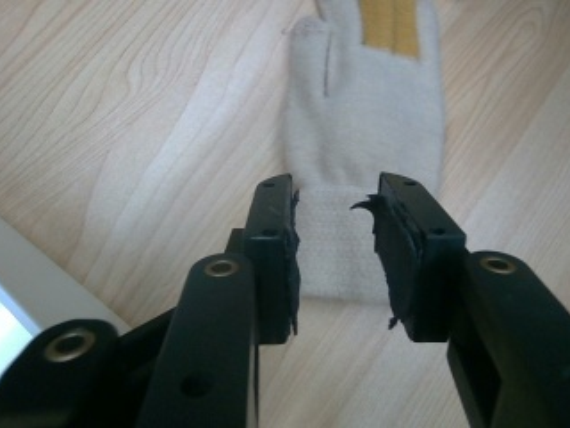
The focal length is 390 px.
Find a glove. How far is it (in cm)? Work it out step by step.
Location: (364, 113)
Edges: (285, 151), (440, 151)
Span in the image = 440 - 285 = 155 px
Actual span ≈ 8.7 cm
Distance = focal length * actual span / span in the image = 390 * 8.7 / 155 = 21.9 cm
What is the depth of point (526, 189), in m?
0.23
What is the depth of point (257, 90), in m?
0.22
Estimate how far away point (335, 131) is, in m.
0.22
